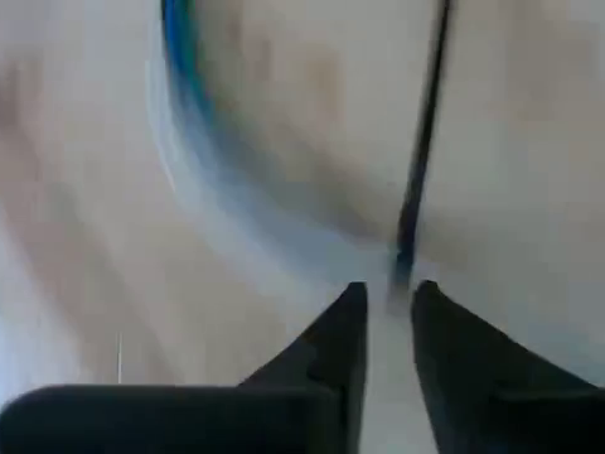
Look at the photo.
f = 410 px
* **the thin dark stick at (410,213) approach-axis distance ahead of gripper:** 3.3 centimeters
